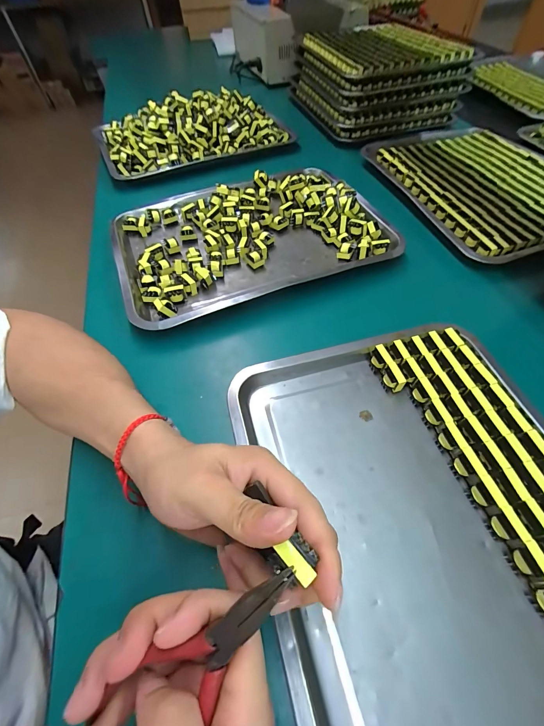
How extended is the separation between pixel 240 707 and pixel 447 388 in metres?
0.278

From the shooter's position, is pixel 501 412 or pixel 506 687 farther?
pixel 501 412

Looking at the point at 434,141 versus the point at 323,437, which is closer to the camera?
the point at 323,437

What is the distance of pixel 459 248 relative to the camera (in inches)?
17.80

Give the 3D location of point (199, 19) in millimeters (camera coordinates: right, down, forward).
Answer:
(-304, -1429, 1295)

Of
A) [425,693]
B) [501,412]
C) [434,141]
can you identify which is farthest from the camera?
[434,141]

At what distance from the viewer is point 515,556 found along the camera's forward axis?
0.231 m

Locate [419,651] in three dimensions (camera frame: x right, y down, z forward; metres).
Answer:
(0.100, 0.196, 0.208)

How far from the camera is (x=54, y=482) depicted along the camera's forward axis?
1.784 feet

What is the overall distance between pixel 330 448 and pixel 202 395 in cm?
14.1

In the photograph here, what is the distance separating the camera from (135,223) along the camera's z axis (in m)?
0.478

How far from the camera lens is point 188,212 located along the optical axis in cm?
49.6

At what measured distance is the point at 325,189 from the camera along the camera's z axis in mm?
478

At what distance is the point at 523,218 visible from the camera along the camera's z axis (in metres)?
0.457

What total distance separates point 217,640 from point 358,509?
0.156 m

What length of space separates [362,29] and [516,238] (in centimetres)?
74.3

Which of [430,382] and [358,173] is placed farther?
[358,173]

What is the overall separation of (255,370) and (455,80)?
0.760 m

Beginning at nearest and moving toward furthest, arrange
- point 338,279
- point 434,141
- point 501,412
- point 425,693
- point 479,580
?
point 425,693
point 479,580
point 501,412
point 338,279
point 434,141

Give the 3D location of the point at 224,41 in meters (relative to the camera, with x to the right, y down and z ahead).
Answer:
(-0.170, -1.146, 1.109)

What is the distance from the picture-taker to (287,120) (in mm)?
798

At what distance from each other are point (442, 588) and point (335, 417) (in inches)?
5.98

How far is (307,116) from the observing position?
0.770m
